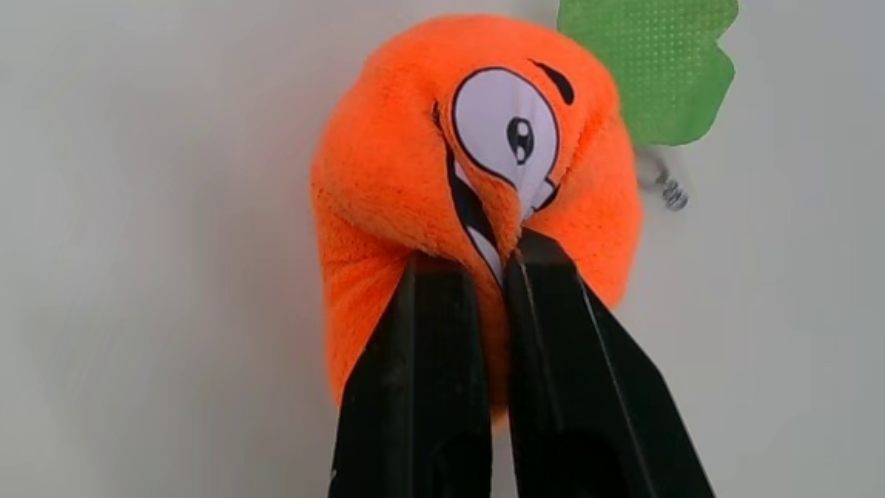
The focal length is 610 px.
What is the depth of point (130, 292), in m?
0.121
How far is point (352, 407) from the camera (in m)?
0.065
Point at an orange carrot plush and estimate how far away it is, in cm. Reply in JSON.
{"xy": [478, 128], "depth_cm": 9.1}
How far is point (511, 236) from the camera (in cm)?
8.9
